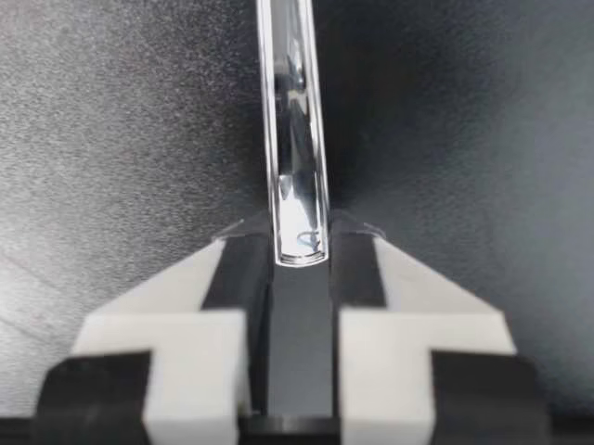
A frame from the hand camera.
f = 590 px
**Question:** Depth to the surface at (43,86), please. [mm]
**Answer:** approx. 160 mm

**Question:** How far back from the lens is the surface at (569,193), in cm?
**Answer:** approx. 16.5 cm

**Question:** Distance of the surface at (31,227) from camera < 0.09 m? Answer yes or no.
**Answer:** no

